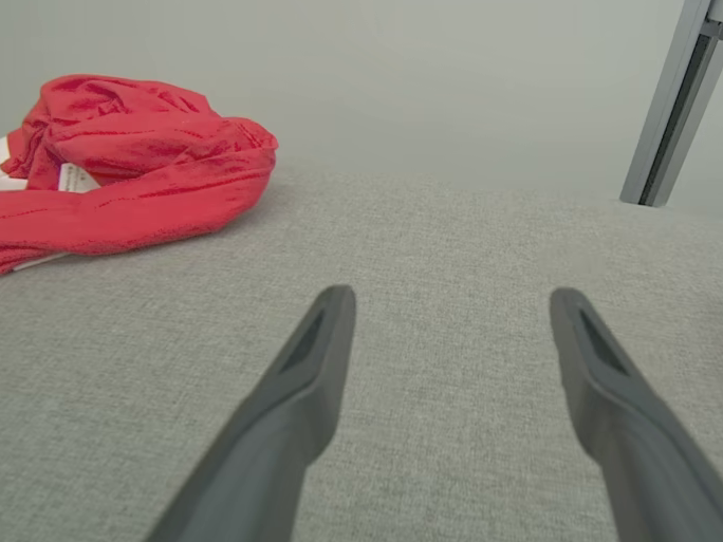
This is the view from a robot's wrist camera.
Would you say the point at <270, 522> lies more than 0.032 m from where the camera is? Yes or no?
Yes.
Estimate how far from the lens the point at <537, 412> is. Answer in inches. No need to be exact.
8 in.
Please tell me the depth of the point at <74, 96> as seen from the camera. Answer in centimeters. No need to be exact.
37 cm.
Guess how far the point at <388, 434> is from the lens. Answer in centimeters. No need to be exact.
20 cm.
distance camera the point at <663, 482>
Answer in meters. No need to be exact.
0.06 m.
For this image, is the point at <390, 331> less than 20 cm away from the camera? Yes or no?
No.
